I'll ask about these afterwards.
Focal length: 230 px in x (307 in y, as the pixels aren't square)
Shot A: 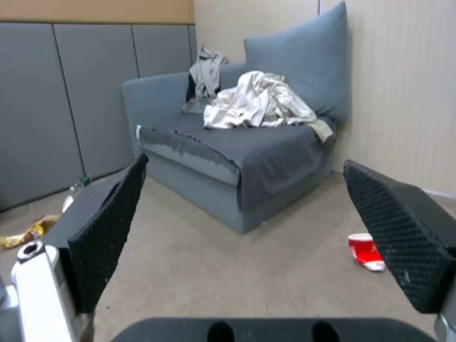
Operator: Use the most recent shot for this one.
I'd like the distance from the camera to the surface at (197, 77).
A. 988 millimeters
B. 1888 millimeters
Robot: B. 1888 millimeters
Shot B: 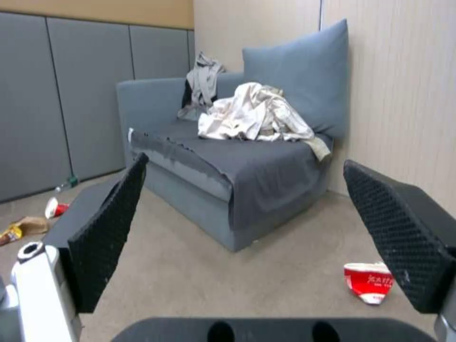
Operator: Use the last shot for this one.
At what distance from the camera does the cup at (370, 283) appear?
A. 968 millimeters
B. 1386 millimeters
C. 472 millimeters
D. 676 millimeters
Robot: D. 676 millimeters
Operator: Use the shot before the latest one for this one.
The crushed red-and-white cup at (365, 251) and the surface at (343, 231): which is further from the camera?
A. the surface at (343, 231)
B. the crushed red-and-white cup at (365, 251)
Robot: A. the surface at (343, 231)
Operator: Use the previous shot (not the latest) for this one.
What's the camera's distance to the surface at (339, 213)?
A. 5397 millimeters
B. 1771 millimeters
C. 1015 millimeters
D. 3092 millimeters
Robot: C. 1015 millimeters
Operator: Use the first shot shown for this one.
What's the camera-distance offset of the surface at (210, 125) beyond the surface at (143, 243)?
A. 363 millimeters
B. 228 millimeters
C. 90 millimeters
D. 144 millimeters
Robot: B. 228 millimeters
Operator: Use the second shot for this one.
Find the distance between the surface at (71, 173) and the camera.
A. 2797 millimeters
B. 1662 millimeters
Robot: B. 1662 millimeters
